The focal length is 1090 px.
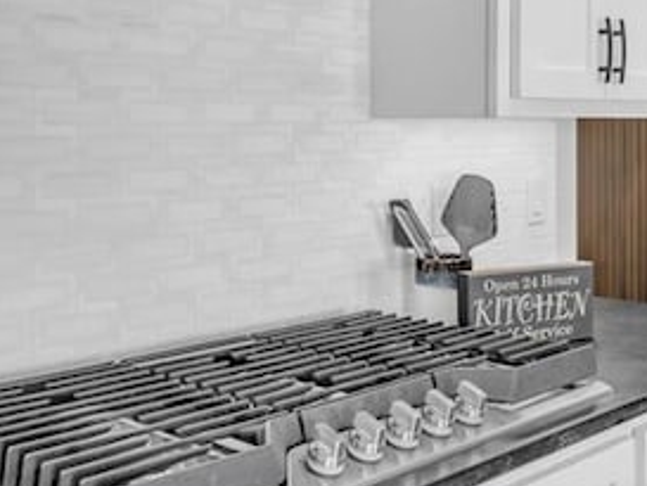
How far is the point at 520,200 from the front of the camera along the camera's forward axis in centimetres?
272

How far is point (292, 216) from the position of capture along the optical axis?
2.18 metres

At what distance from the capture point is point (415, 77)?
223 cm

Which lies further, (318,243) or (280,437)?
(318,243)

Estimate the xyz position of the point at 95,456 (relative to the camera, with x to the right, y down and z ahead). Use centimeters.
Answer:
(-25, 24, 123)

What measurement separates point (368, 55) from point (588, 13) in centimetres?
47

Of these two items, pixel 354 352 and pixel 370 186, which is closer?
pixel 354 352

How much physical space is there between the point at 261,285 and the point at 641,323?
0.88 meters

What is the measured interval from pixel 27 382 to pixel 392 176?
1.01 metres

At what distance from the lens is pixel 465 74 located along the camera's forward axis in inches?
83.8

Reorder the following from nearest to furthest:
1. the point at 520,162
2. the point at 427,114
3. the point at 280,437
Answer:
the point at 280,437 < the point at 427,114 < the point at 520,162

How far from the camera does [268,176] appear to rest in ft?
6.98

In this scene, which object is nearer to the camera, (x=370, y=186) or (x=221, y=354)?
(x=221, y=354)

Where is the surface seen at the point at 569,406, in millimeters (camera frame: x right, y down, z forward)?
(379, 251, 1674)

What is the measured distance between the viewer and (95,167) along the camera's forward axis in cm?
182

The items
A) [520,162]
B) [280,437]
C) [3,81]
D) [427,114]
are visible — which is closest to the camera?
[280,437]

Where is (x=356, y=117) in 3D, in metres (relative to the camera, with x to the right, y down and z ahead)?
(0.07, -0.27, 2.30)

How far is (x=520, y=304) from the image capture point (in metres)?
2.14

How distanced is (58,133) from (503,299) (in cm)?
90

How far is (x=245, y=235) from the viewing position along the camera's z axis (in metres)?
2.09

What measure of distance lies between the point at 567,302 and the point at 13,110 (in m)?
1.15

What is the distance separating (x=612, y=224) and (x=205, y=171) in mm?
3000

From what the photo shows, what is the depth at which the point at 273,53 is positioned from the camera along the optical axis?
2.12 m
